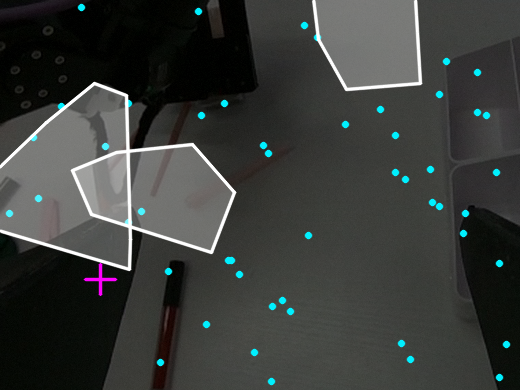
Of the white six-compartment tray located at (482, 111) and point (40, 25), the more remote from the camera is the white six-compartment tray located at (482, 111).
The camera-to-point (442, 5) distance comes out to 20 in.
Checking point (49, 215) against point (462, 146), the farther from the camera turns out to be point (49, 215).
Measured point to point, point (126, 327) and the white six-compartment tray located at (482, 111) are 14 in apart.
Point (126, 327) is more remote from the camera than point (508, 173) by 4 in.
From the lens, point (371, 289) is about 16 in away.
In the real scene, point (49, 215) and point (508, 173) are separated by 16 in, point to point.
